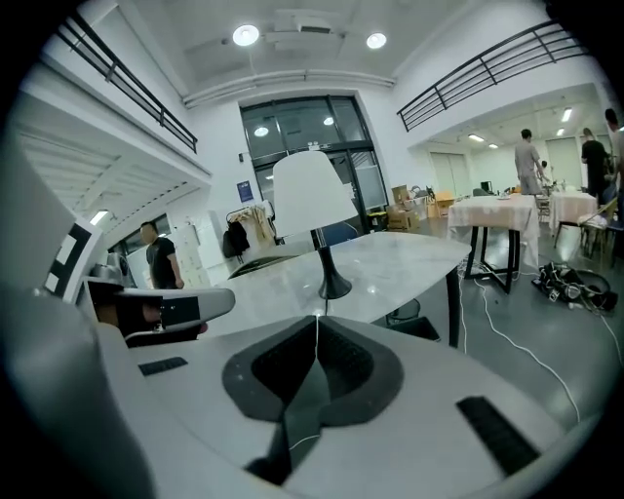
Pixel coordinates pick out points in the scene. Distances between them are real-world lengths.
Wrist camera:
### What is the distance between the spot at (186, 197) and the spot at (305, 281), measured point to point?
4.05 m

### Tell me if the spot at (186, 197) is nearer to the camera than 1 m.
No

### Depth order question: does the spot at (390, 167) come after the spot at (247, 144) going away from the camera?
Yes

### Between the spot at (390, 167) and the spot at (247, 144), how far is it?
3.74 m

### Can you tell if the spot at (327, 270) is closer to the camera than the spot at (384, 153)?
Yes

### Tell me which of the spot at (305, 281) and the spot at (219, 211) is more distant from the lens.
The spot at (219, 211)

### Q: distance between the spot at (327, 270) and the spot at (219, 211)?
3.56 m

